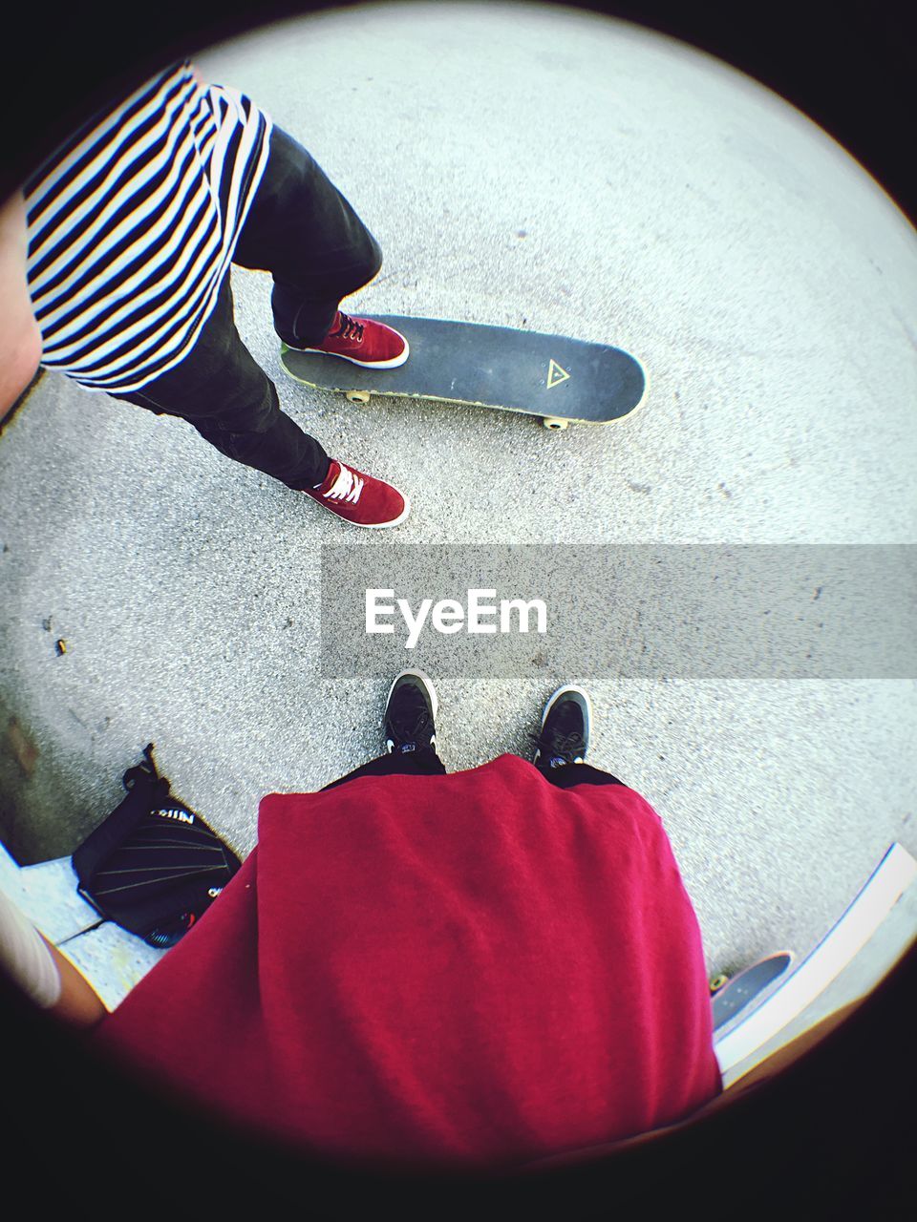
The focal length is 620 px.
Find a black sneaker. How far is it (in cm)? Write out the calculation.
Location: (411, 714)
Edges: (409, 750), (414, 671)
Apparent size = √((414 − 409)² + (750 − 671)²) = 79 px
Physical size ≈ 16.0 cm
Distance from the camera = focal length × physical size ÷ apparent size = 620 × 16.0 ÷ 79 = 125.6 cm
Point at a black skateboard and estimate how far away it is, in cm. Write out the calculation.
Location: (489, 373)
Edges: (280, 358), (643, 384)
Apparent size = √((643 − 280)² + (384 − 358)²) = 364 px
Physical size ≈ 81.5 cm
Distance from the camera = focal length × physical size ÷ apparent size = 620 × 81.5 ÷ 364 = 138.8 cm
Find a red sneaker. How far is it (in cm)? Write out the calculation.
Location: (363, 343)
Edges: (287, 345), (409, 349)
Apparent size = √((409 − 287)² + (349 − 345)²) = 122 px
Physical size ≈ 25.9 cm
Distance from the camera = focal length × physical size ÷ apparent size = 620 × 25.9 ÷ 122 = 131.6 cm
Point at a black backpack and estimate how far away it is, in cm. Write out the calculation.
Location: (153, 860)
Edges: (145, 748), (160, 946)
Apparent size = √((160 − 145)² + (946 − 748)²) = 199 px
Physical size ≈ 37.9 cm
Distance from the camera = focal length × physical size ÷ apparent size = 620 × 37.9 ÷ 199 = 118.1 cm
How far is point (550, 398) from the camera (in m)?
1.381
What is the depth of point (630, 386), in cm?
139.4
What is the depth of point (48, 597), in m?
1.331
